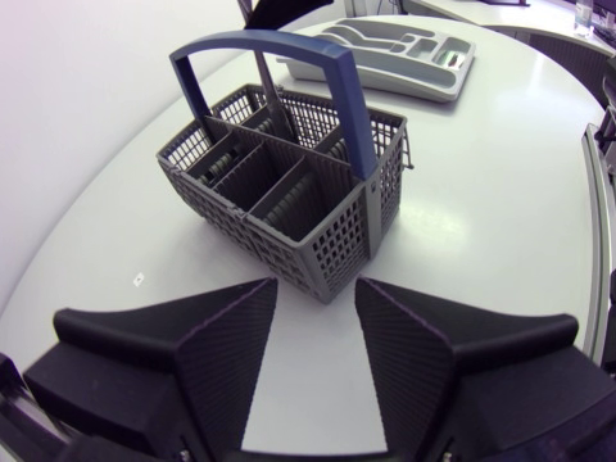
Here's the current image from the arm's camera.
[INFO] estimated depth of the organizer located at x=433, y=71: 43.0cm
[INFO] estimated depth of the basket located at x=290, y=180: 24.0cm
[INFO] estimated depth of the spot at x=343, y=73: 14.1cm
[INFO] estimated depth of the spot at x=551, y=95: 37.7cm
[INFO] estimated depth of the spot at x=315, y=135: 31.6cm
